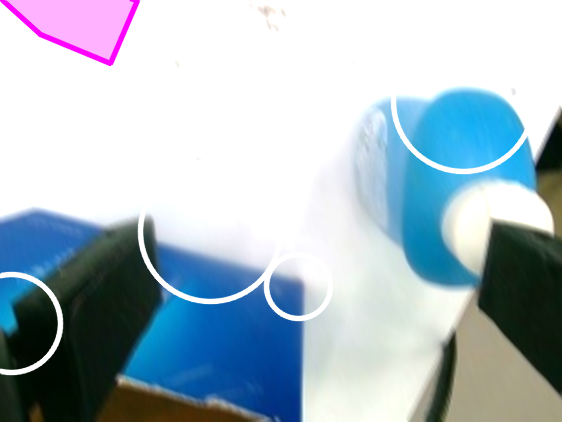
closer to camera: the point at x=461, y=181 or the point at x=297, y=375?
When the point at x=461, y=181 and the point at x=297, y=375 are compared by distance to the camera, the closer is the point at x=461, y=181.
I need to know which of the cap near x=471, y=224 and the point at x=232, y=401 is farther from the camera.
Comparing the point at x=232, y=401 and the cap near x=471, y=224, the more distant object is the point at x=232, y=401.
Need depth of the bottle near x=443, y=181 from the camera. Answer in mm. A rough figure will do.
Measured from the camera, the bottle near x=443, y=181 is 143 millimeters away.
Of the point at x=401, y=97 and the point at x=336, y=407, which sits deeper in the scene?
In terms of distance to the camera, between the point at x=401, y=97 and the point at x=336, y=407 the larger belongs to the point at x=336, y=407.
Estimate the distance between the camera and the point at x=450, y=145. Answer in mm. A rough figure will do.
The z-distance from the camera to the point at x=450, y=145 is 144 millimeters.
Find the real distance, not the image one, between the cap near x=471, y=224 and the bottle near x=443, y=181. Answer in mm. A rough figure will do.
The 3D distance between the cap near x=471, y=224 and the bottle near x=443, y=181 comes to 23 millimeters.
